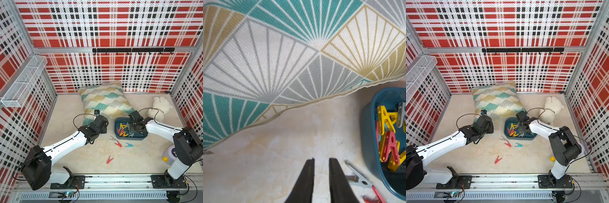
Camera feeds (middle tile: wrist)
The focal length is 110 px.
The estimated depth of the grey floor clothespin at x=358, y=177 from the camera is eight inches.
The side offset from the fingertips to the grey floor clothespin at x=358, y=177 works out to three inches right.
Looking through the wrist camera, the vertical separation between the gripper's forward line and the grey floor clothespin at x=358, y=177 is five inches down.
